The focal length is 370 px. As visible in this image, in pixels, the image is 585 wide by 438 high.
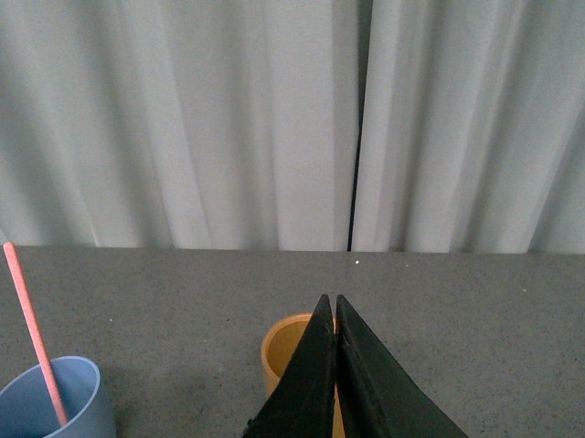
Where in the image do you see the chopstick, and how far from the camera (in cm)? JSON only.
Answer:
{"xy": [32, 333], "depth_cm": 30.1}

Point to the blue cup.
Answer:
(80, 424)

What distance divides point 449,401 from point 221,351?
265mm

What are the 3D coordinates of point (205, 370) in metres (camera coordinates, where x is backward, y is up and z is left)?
(-0.426, -0.173, 0.104)

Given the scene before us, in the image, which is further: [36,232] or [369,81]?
[36,232]

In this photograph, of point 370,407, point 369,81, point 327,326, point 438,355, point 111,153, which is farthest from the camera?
point 111,153

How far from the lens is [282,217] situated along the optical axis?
61.8 centimetres

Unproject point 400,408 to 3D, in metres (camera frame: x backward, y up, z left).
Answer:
(-0.062, -0.032, -0.018)

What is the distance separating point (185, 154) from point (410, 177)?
1.207ft

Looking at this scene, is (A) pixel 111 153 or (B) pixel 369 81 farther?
(A) pixel 111 153

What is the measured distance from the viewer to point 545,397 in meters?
0.389

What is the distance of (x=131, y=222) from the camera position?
65.1 cm

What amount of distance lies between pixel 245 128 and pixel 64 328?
15.05 inches

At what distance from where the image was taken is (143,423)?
37.0cm

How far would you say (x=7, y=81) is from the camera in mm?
557

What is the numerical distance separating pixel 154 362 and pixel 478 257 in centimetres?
52.6

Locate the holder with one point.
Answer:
(285, 350)

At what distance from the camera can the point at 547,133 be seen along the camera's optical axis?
522 mm

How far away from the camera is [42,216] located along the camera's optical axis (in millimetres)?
680

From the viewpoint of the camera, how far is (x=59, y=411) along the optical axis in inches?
12.12
